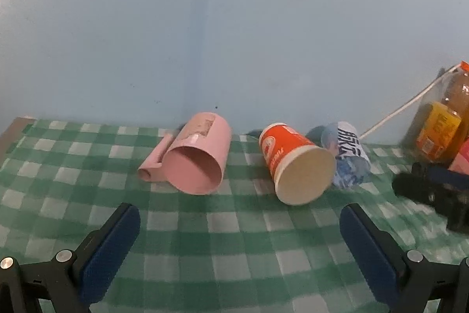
If a cursor that belongs on the pink cup at (193, 160) sat on the orange paper cup at (302, 169) instead, which way would it be off, right or left? -> right
Which direction, as seen by the camera, would carry the pink cup at (193, 160) away from the orange paper cup at (302, 169) rather than toward it: left or right? -> left
